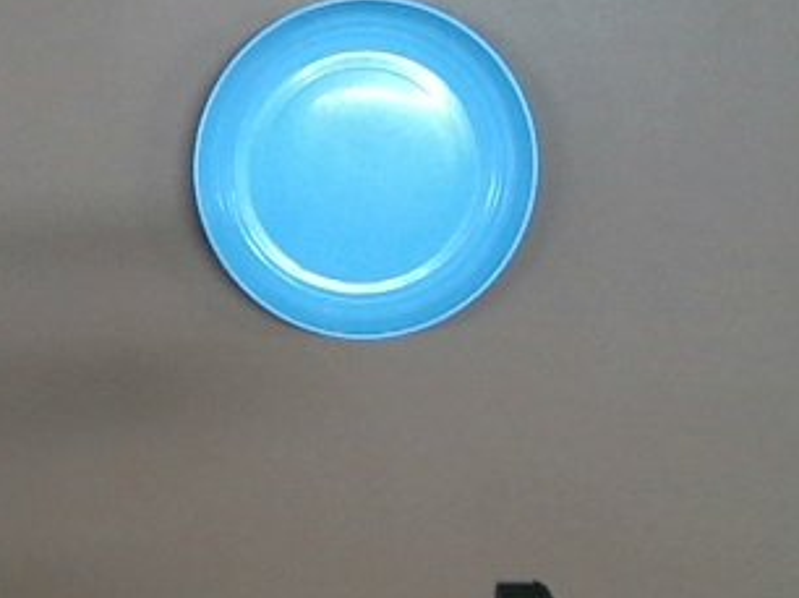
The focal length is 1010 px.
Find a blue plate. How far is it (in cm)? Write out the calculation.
Location: (369, 147)
Opposite edges: (244, 288), (487, 44)
Apparent size = sqrt((487 - 244)^2 + (288 - 44)^2) = 344 px
Real size ≈ 19.8 cm
Depth = focal length * real size / apparent size = 1010 * 19.8 / 344 = 58.1 cm
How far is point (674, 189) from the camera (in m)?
0.60
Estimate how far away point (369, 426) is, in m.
0.62
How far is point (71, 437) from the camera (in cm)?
62.9
